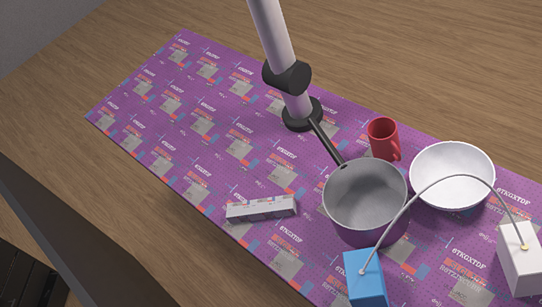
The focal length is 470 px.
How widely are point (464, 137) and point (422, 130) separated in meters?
0.19

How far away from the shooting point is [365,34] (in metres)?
2.79

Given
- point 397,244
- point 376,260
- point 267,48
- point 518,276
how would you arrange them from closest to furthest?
point 518,276, point 376,260, point 397,244, point 267,48

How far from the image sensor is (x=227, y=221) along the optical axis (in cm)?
131.6

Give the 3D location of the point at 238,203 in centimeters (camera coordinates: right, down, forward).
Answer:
(-8.9, 13.9, 129.4)

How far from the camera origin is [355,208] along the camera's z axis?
3.966 feet

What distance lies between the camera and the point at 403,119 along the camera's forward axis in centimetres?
233.7

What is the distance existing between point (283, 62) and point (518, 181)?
65.1 cm

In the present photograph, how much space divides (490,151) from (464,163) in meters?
1.04

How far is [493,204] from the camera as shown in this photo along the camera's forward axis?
110.7cm

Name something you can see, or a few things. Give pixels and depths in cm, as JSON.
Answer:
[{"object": "box", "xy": [261, 208], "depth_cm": 126.0}, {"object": "bowl", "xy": [456, 187], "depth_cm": 115.7}, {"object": "pot", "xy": [363, 197], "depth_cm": 122.0}, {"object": "mug", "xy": [385, 145], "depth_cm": 120.4}]

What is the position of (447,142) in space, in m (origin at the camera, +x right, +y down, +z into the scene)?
(0.441, -0.028, 1.165)

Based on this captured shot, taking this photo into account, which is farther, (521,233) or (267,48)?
(267,48)

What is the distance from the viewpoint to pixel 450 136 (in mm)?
2193

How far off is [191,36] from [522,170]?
150.3cm

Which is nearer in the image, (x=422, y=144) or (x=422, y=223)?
(x=422, y=223)

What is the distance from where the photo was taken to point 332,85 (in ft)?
8.62

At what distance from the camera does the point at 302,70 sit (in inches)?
50.21
